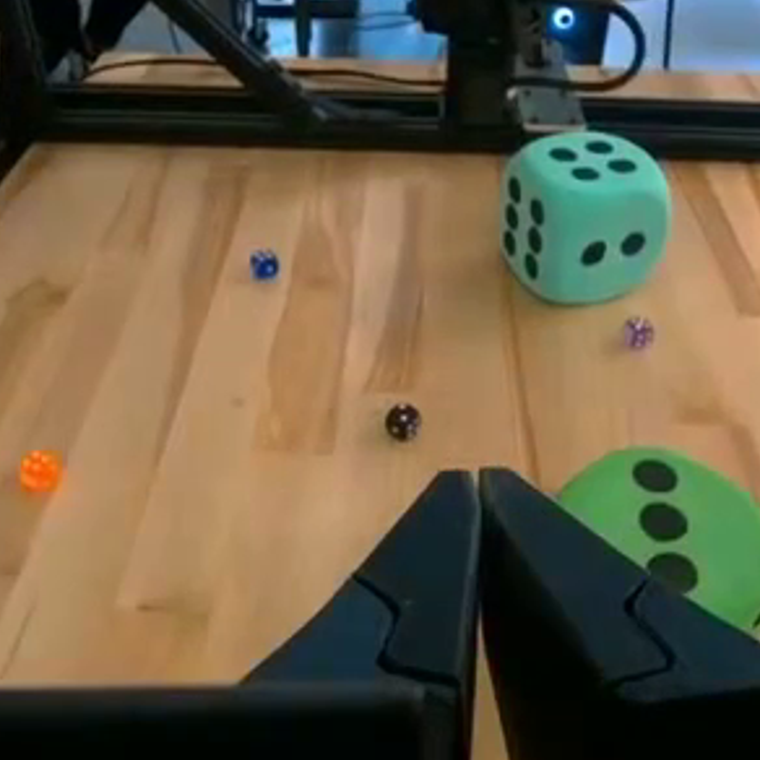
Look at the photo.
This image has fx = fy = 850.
If someone looked at this image through the back of the sheet, on which side of the bright green die located at (x=680, y=519) would they see the orange die located at (x=42, y=469), right or left?
Answer: right
Which way, left or right, should the bright green die located at (x=680, y=519) be pushed, as seen from the camera, to bring it to the middle of the picture?
Answer: left
Assuming the lens faces south, is the orange die located at (x=42, y=469) east or west of the turquoise die located at (x=586, y=193)?
Answer: east
